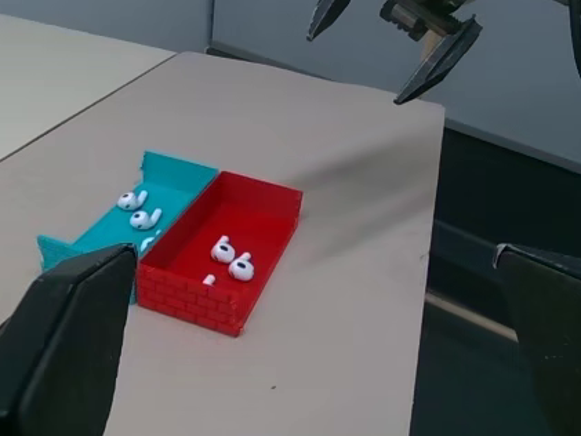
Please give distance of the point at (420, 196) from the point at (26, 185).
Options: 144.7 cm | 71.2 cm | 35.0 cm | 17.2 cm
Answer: 35.0 cm
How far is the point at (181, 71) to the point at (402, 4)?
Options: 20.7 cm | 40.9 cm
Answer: 40.9 cm
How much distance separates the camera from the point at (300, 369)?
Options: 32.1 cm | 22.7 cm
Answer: 32.1 cm
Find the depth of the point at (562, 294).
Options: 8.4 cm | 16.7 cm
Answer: 8.4 cm
